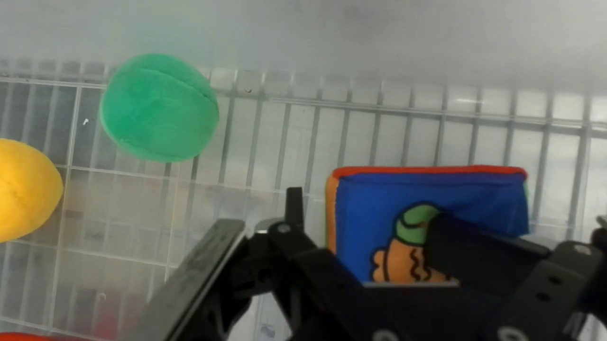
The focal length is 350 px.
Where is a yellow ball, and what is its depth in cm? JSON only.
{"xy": [23, 192], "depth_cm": 21.0}
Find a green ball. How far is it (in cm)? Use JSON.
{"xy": [159, 108], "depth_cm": 19.0}
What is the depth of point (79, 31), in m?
0.21
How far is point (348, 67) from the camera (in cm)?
21.3
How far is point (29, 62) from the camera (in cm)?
26.7
